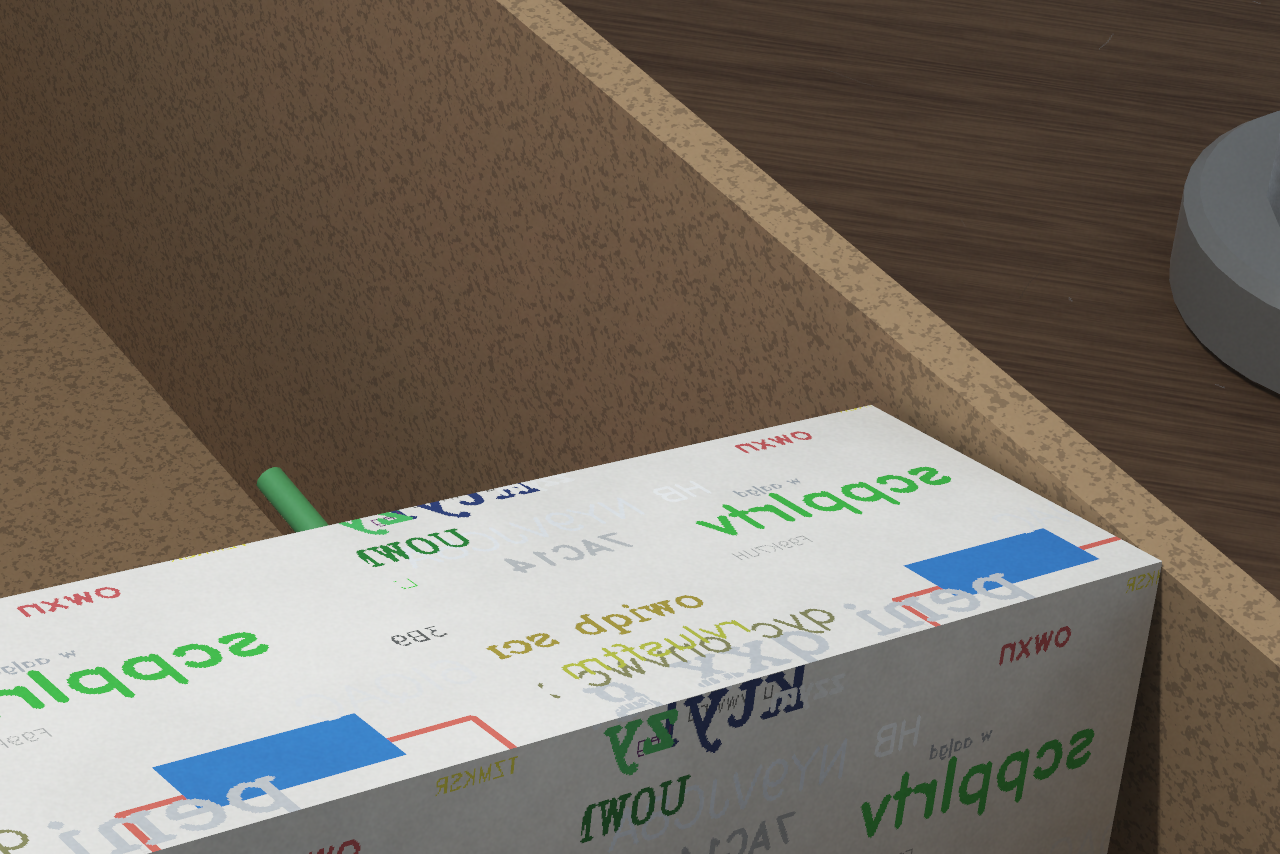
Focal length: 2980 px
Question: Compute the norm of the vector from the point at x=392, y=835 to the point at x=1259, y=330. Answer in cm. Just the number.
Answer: 49.4

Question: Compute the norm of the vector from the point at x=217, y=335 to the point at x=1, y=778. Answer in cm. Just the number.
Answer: 40.2

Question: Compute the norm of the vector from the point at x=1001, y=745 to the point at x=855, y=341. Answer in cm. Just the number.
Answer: 8.7

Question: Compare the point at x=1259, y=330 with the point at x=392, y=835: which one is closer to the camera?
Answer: point at x=392, y=835

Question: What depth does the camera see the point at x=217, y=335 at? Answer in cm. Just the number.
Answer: 75.6

